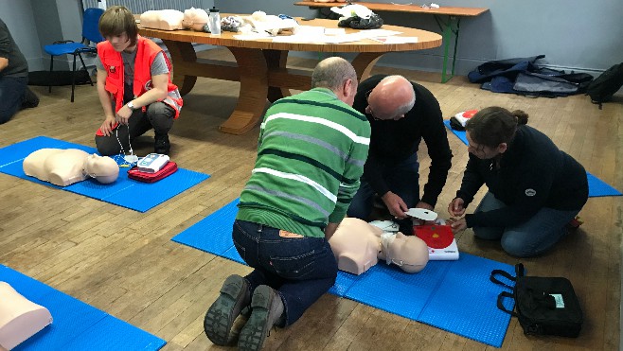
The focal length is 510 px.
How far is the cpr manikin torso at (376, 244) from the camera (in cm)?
202.5
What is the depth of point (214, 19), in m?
3.488
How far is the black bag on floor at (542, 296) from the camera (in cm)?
176.9
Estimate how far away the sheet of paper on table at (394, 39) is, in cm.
333.0
